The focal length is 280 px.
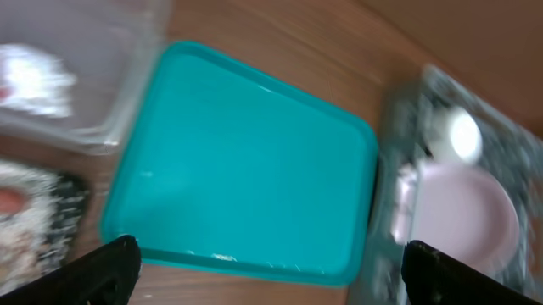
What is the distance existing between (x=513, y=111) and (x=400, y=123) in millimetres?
538

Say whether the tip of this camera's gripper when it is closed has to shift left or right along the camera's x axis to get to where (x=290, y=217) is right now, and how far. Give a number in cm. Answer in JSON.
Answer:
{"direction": "right", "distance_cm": 3.1}

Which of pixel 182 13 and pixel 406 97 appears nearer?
pixel 182 13

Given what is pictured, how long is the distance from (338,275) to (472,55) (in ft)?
1.91

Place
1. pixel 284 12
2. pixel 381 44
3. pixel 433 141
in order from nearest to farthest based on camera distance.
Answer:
pixel 284 12, pixel 433 141, pixel 381 44

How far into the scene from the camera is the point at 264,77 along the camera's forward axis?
1.462ft

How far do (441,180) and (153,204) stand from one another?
490 millimetres

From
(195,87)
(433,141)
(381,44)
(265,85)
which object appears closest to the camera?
(195,87)

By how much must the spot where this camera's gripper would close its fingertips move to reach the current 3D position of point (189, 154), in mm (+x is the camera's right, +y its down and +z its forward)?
(-115, -32, 292)

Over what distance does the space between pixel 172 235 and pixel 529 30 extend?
74.7 centimetres

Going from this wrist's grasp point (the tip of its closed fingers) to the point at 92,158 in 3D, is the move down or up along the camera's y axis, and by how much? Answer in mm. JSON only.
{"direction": "up", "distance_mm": 27}

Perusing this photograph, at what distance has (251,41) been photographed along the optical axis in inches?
17.92

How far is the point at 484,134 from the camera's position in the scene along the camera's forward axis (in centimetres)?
67.4

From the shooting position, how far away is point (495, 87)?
0.72 metres

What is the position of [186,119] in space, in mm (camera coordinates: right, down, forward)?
(-122, -49, 391)

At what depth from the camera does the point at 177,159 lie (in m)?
0.38

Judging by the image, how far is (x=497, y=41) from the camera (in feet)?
1.89

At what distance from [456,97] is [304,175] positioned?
36.4cm

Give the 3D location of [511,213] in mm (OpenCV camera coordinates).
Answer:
(408, 103, 466)

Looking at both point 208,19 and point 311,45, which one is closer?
point 208,19

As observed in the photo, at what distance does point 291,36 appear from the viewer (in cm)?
49.4

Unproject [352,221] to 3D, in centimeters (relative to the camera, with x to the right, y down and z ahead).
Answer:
(15.0, 12.7, 51.4)

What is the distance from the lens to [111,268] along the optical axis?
0.08 metres

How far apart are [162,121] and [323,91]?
292mm

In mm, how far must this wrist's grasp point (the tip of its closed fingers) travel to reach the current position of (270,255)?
360

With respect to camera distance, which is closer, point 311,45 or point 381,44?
point 311,45

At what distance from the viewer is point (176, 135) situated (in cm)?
38.2
